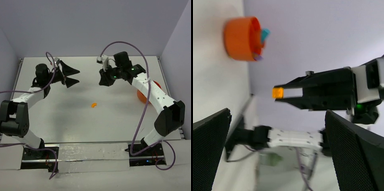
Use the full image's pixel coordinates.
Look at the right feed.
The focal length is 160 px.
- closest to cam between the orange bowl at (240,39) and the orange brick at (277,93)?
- The orange brick
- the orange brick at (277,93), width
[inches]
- 0.7 inches
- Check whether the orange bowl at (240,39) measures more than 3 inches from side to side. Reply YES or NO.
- YES
